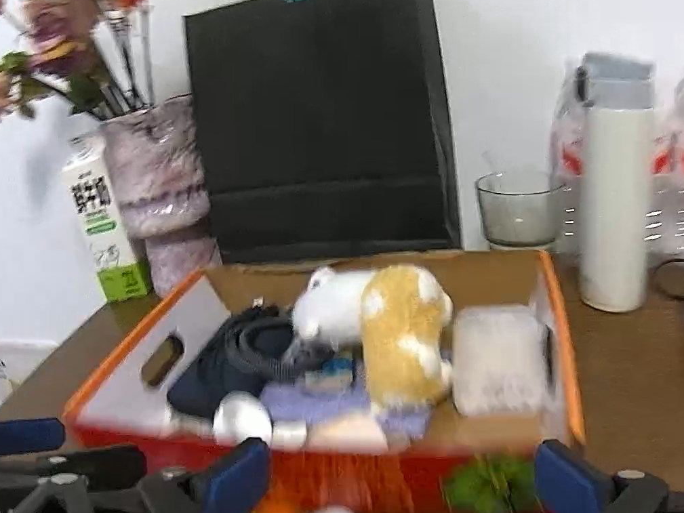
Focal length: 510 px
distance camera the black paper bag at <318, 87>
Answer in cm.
~40.9cm.

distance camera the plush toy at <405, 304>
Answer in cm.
~32.8cm.

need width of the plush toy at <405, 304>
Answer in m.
~0.052m.

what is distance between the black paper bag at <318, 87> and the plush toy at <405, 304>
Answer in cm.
~22.8cm.

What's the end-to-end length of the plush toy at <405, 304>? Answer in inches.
~3.7in.

